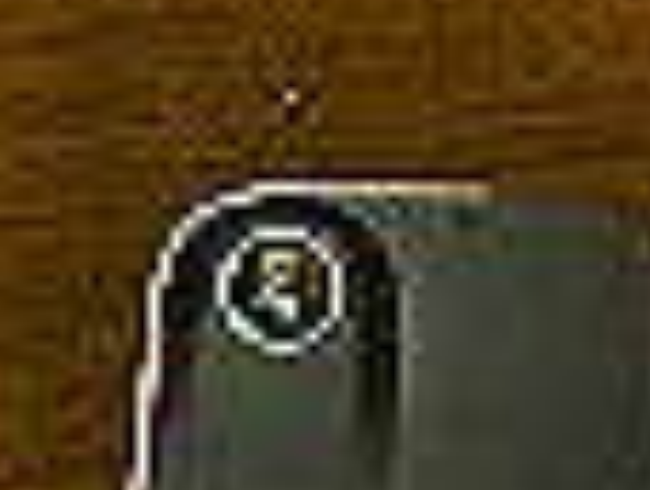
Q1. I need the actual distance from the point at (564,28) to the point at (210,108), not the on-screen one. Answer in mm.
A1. 275

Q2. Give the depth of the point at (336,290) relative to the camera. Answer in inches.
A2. 18.1

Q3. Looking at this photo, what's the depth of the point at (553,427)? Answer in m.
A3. 0.439

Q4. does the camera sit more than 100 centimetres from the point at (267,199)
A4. no

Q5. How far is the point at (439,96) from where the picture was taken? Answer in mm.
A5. 802

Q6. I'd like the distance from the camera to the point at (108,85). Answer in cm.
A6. 80.2

